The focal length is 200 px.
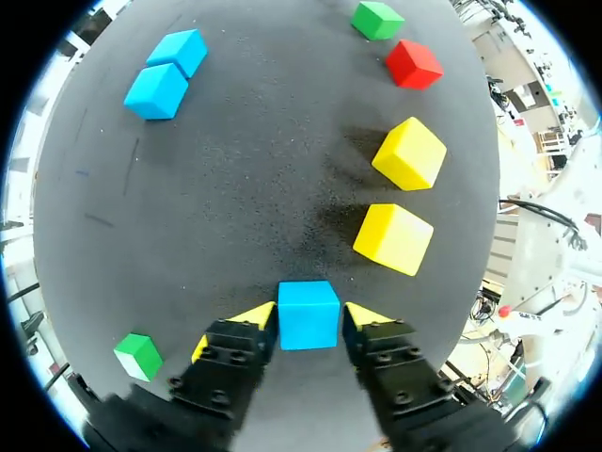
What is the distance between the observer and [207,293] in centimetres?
11.1

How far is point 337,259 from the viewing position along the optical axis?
119 mm

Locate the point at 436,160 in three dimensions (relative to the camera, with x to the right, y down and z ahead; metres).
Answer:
(0.071, -0.039, 0.089)

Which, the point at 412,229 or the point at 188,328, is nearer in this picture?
the point at 412,229

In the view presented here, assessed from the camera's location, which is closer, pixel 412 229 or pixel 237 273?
pixel 412 229

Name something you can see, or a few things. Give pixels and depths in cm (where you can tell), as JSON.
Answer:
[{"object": "red cube", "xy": [413, 64]}, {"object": "blue cube", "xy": [308, 314], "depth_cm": 8.8}, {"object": "green cube", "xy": [377, 19]}]

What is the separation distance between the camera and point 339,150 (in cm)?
11.2

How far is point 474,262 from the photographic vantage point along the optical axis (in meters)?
0.138

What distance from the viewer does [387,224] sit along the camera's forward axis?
0.299 feet

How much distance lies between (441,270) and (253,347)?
14.5 centimetres

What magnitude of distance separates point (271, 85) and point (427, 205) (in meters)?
0.136

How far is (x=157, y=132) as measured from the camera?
94mm

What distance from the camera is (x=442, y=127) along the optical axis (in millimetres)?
121

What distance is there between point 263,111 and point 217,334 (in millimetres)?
122

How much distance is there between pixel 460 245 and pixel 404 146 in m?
0.108

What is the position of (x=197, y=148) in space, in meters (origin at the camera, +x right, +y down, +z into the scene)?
(-0.070, -0.051, 0.101)

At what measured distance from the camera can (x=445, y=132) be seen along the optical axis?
0.121 metres
